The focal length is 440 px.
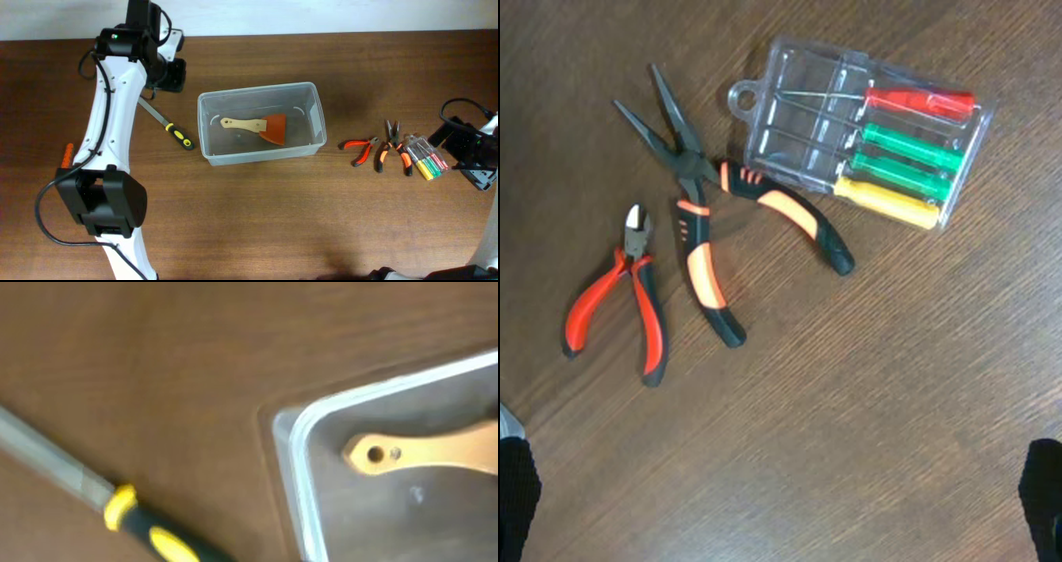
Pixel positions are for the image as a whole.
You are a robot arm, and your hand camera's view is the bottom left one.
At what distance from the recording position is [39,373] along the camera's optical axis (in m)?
0.264

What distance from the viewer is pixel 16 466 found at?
10.44 inches

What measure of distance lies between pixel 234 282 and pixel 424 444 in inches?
6.22

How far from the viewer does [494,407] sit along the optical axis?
0.308 meters

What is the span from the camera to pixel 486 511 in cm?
31.4

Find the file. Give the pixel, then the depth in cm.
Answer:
(35, 447), 26.6 cm

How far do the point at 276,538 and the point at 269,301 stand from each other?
154 millimetres

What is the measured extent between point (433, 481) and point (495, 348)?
9.8cm

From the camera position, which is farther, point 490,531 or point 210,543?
point 490,531

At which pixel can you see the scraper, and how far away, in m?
(485, 447), 0.291 m

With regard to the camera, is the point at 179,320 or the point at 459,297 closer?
the point at 179,320

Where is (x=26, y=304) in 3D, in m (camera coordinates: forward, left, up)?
(0.260, 0.137, 0.072)

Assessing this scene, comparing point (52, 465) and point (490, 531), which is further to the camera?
point (490, 531)

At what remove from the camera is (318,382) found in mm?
290

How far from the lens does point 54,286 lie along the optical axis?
0.262m

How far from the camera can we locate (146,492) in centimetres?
27.8

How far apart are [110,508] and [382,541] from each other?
0.183 metres

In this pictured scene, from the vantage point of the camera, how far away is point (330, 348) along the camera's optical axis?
0.290m

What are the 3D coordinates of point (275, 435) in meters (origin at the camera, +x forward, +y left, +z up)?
(0.288, -0.016, -0.009)
